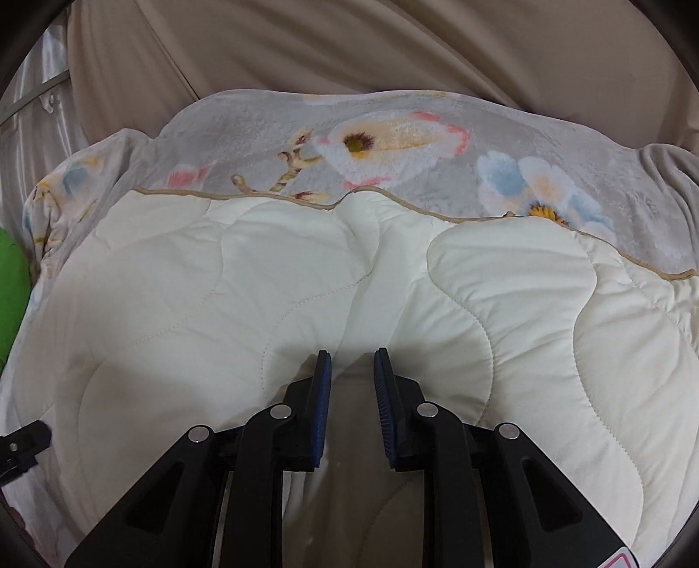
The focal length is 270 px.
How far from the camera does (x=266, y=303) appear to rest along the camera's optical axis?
0.139 m

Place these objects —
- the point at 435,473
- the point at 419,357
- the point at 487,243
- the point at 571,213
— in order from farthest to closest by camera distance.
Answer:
the point at 571,213
the point at 487,243
the point at 419,357
the point at 435,473

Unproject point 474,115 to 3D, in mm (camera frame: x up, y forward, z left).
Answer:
(244, 282, -168)

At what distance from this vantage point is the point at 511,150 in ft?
0.779

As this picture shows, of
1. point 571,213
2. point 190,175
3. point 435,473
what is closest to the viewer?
point 435,473

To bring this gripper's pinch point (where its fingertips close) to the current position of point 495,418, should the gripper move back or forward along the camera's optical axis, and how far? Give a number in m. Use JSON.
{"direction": "back", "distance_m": 0.039}

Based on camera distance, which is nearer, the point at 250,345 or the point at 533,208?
the point at 250,345

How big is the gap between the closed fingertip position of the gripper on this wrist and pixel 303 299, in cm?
4.3

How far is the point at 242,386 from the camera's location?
116 mm

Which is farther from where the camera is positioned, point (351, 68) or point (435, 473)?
point (351, 68)

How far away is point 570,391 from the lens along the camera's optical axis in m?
0.087

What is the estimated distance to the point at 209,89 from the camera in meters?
0.388

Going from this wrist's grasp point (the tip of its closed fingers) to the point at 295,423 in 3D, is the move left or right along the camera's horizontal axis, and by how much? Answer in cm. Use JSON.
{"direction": "left", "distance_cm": 1.9}

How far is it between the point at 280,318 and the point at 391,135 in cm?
25.1

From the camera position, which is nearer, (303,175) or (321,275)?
(321,275)

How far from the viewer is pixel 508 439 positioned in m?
0.061

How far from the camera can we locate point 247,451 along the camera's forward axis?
6.0cm

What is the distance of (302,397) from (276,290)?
0.069 metres

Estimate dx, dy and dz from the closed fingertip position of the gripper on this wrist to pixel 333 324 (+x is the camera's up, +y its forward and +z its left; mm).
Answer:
(21, 2, 10)

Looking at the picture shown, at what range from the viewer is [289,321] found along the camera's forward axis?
13.4cm

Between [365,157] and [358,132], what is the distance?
0.164ft

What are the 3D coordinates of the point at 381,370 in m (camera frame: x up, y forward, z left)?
(-0.030, 0.102, -0.011)

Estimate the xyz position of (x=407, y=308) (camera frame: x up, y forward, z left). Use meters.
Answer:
(-0.007, 0.130, -0.027)

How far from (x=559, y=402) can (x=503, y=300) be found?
0.192 feet

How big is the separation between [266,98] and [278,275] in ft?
1.411

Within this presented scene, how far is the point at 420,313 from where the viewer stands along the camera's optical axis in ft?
0.416

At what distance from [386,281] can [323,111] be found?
1.217ft
